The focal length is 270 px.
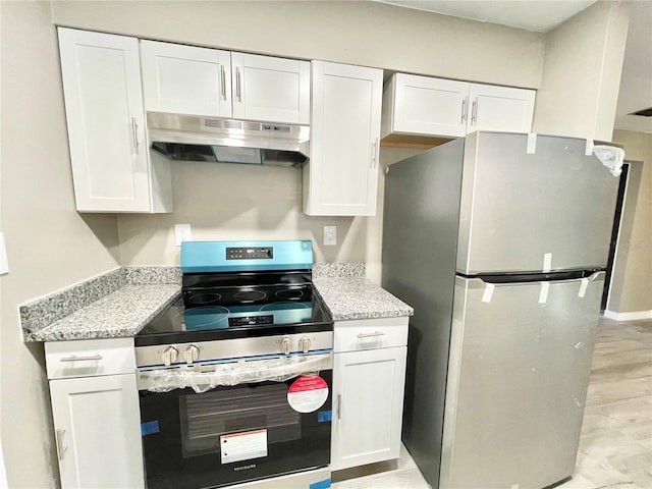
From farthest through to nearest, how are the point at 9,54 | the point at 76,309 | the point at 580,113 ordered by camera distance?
the point at 580,113, the point at 76,309, the point at 9,54

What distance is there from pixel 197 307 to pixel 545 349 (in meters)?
1.68

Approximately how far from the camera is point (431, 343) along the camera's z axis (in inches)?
54.3

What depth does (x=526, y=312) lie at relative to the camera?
3.93ft

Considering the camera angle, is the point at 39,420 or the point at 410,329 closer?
the point at 39,420

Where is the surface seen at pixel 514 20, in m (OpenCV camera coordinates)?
(1.05, -1.24, 1.52)

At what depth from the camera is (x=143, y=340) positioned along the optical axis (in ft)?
3.43

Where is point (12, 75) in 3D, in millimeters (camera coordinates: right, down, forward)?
(-1114, -600, 971)

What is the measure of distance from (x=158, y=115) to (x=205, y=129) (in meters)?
0.20

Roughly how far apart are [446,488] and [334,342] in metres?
0.87

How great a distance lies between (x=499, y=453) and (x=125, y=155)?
2267mm

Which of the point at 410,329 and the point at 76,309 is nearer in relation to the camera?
the point at 76,309

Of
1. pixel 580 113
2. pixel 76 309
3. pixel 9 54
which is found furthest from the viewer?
pixel 580 113

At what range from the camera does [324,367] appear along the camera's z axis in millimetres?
1223

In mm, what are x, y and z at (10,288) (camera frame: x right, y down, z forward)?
(-1084, 152, 939)

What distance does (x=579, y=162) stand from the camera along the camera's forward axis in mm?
1157

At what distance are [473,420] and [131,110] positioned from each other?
2.10 metres

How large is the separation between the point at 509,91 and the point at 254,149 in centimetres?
154

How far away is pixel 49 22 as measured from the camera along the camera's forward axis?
114 centimetres

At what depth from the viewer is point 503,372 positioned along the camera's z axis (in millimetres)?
1230

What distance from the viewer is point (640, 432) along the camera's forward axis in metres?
1.79

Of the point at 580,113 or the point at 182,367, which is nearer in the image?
the point at 182,367

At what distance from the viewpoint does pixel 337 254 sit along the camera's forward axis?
190 centimetres
